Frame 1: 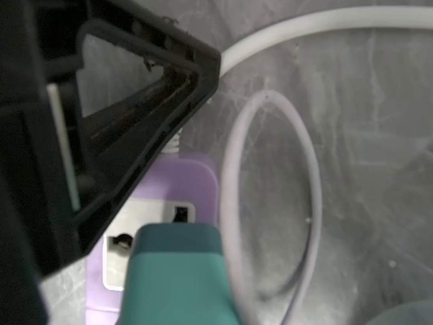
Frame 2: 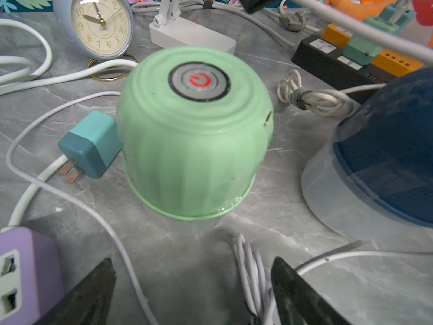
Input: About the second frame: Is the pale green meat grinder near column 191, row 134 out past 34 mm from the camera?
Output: yes
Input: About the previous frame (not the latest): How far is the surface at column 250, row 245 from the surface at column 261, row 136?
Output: About 39 mm.
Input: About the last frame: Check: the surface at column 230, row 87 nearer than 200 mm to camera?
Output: yes
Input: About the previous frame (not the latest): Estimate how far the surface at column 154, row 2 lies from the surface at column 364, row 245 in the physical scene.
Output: Straight line: 113 mm.
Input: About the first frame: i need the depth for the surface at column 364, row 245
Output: Approximately 109 mm.
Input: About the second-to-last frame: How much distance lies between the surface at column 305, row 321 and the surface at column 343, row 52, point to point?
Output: Roughly 94 mm in a straight line.
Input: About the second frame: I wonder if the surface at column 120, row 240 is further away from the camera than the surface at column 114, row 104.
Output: no
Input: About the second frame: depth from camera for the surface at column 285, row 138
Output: I'd say 239 mm.
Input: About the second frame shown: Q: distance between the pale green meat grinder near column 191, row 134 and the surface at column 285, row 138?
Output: 193 mm
